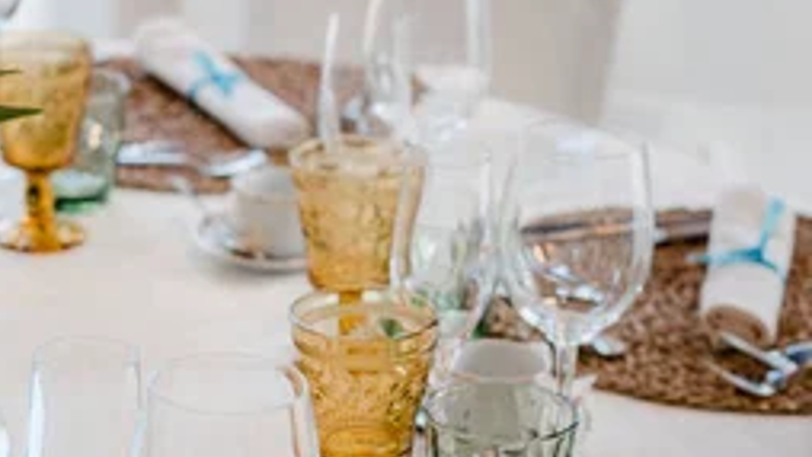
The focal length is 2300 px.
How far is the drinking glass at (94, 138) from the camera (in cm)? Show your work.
Edges: (119, 68), (69, 212)
Actual span ~ 13.2 cm
Span in the image = sqrt((119 - 69)**2 + (212 - 68)**2) = 152 px
Depth = focal length * actual span / span in the image = 2300 * 13.2 / 152 = 199.7 cm
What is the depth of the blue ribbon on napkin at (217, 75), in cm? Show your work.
Edges: (199, 47), (199, 94)
Actual span ~ 4.4 cm
Span in the image = 94 - 47 = 47 px
Depth = focal length * actual span / span in the image = 2300 * 4.4 / 47 = 215.3 cm
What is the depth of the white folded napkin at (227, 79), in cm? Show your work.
Edges: (138, 29), (296, 146)
Actual span ~ 18.6 cm
Span in the image = sqrt((296 - 138)**2 + (146 - 29)**2) = 197 px
Depth = focal length * actual span / span in the image = 2300 * 18.6 / 197 = 217.2 cm
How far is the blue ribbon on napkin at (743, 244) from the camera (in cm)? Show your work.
Edges: (708, 228), (792, 239)
Actual span ~ 6.7 cm
Span in the image = sqrt((792 - 708)**2 + (239 - 228)**2) = 85 px
Depth = focal length * actual span / span in the image = 2300 * 6.7 / 85 = 181.3 cm
